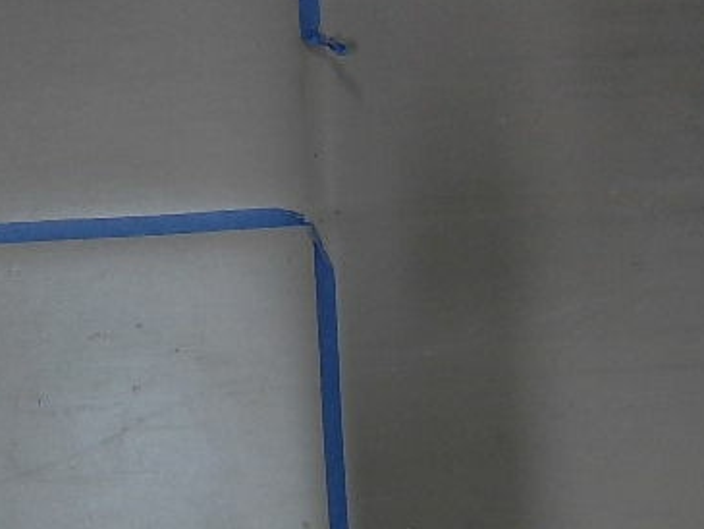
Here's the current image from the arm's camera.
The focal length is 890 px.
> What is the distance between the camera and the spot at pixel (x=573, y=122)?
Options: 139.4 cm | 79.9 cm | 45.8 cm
45.8 cm
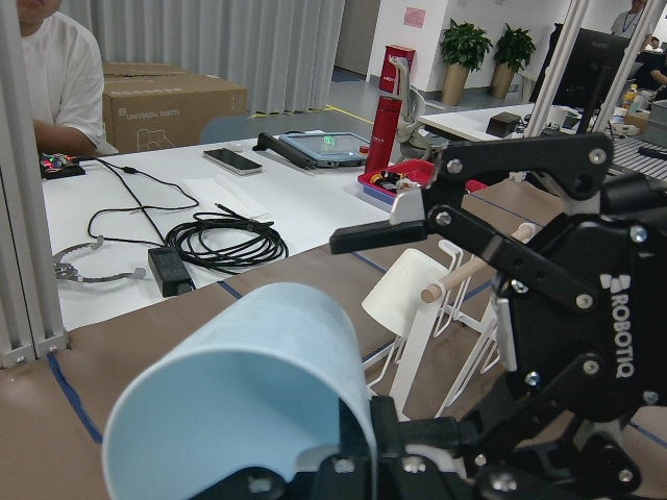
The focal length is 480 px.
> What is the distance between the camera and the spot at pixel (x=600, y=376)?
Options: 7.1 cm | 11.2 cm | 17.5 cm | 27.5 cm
17.5 cm
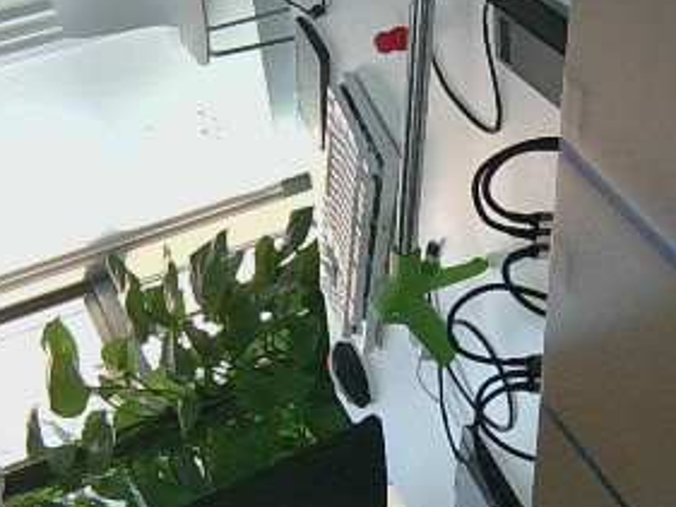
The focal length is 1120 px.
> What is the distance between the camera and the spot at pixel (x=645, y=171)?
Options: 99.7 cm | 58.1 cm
58.1 cm
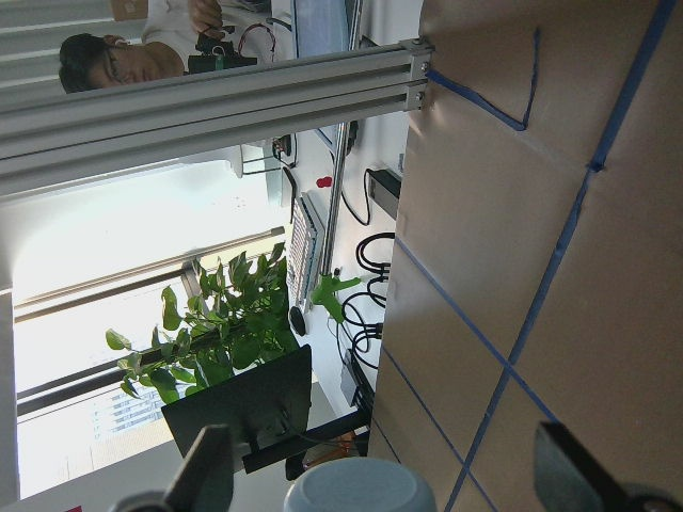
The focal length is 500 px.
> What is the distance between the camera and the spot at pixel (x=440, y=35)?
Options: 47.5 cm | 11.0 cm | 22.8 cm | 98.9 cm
47.5 cm
